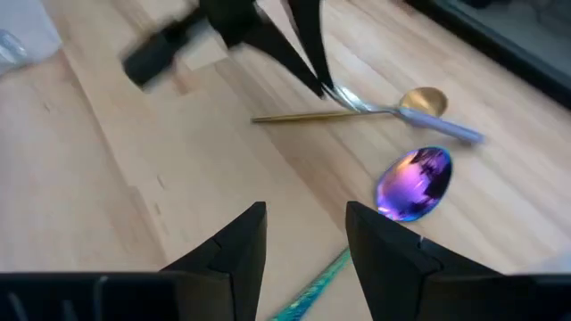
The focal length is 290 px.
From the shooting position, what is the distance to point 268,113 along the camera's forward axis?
264mm

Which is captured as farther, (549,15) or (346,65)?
(549,15)

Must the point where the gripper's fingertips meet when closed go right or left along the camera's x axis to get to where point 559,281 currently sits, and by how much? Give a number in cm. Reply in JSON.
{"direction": "right", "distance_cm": 2.3}

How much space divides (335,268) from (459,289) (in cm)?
15.4

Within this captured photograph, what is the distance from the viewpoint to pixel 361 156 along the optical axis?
0.248 meters

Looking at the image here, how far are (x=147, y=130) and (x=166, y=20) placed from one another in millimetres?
159

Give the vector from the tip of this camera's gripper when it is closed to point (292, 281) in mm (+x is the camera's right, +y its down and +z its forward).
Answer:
(-5, 60, 80)

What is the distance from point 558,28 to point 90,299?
1.705 feet

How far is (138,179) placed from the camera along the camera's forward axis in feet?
0.718

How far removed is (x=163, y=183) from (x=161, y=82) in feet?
0.361

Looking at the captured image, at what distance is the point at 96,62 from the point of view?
0.922 ft

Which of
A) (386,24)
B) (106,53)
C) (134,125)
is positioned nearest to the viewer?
(134,125)

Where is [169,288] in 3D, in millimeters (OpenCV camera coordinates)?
(-14, 15, 34)

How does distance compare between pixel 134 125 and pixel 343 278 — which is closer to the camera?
pixel 343 278

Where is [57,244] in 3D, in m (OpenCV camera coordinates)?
(-0.150, 0.055, 0.189)

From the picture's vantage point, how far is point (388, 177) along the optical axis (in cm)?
21.9

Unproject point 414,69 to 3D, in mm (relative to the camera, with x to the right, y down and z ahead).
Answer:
(144, -102, 316)

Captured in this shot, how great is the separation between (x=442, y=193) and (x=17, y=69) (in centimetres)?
39.2

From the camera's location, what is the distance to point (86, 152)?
228 millimetres

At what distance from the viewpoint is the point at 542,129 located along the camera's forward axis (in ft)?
0.930

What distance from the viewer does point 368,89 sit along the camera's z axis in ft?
0.959

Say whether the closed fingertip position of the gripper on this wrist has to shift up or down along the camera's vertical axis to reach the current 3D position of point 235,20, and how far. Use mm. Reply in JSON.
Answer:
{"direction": "up", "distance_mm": 100}

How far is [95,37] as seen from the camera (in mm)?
300

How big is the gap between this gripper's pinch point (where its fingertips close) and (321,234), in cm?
10.5

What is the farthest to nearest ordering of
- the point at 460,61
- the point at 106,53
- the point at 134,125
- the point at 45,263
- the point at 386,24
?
the point at 386,24, the point at 460,61, the point at 106,53, the point at 134,125, the point at 45,263

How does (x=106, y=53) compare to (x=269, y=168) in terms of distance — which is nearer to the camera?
(x=269, y=168)

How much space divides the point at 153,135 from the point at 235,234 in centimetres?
19.6
